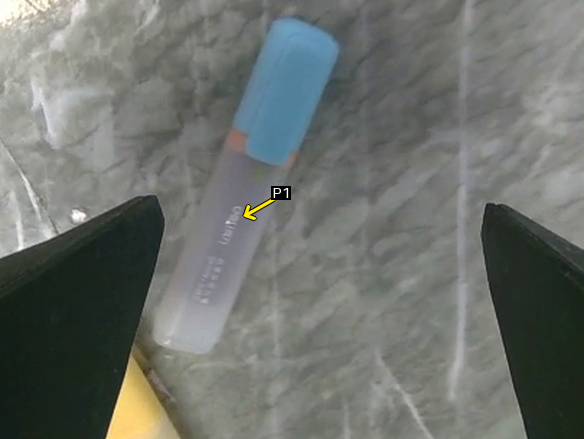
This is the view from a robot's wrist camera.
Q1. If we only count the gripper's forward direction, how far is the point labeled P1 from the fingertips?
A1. ~1.9 centimeters

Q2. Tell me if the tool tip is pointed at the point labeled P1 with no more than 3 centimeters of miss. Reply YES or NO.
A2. NO

